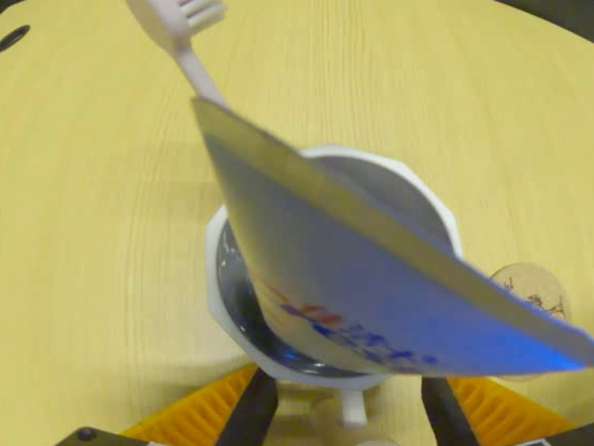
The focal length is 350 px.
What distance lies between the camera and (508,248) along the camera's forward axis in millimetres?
229

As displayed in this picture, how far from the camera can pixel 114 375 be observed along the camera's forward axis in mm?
183

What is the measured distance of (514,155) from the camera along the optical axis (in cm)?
25.7

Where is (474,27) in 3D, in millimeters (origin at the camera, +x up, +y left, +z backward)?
(279, -206, -320)

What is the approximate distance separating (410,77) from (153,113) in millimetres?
223

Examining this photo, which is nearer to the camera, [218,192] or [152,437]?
[152,437]

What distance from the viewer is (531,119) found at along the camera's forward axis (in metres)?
0.275

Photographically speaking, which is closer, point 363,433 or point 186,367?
point 363,433

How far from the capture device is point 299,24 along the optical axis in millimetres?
288

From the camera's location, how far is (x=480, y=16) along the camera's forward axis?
332mm

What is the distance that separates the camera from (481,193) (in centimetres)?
24.2

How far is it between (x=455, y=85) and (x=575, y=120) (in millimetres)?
169

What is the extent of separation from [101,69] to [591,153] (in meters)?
0.516

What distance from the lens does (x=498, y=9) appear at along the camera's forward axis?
349 mm

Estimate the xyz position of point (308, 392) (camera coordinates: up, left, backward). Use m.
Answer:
(-0.116, -0.003, -0.185)

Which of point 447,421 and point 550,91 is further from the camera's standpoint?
point 550,91

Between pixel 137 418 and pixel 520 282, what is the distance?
0.296 m
